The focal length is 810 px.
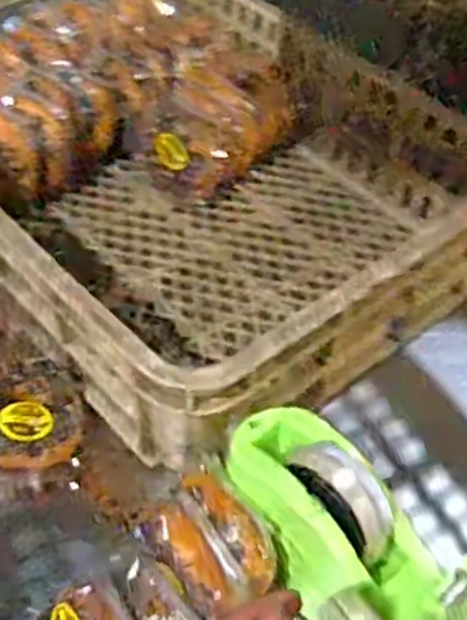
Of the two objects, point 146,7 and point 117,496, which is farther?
point 146,7

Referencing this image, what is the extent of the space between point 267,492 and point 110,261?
35.1 centimetres

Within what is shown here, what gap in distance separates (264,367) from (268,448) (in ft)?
0.188

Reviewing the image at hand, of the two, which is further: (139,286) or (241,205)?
(241,205)

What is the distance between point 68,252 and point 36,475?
0.262 metres

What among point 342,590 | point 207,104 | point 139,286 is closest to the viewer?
point 342,590

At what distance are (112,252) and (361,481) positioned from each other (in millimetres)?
400

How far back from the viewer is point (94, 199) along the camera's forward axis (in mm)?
867

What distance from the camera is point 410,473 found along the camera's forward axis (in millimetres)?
654

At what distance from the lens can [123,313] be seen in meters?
0.749

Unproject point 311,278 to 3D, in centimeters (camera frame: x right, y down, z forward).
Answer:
(7.6, -3.2, 79.6)

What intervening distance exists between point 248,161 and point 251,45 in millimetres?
169

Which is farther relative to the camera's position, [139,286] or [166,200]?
[166,200]

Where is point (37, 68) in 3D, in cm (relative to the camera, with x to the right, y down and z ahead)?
(-21.4, -26.4, 88.1)

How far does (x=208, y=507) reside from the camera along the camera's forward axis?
0.536m

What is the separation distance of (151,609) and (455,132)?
0.523 metres

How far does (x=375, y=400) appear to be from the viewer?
27.76 inches

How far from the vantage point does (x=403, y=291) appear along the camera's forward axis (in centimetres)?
69.9

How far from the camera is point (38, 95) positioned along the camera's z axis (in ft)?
2.725

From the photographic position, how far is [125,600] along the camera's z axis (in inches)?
19.45

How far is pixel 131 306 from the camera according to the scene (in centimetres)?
75.4

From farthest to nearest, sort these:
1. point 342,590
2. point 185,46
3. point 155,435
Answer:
point 185,46 → point 155,435 → point 342,590

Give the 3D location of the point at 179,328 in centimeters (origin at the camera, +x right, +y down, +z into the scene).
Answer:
(-5.0, 1.7, 73.9)
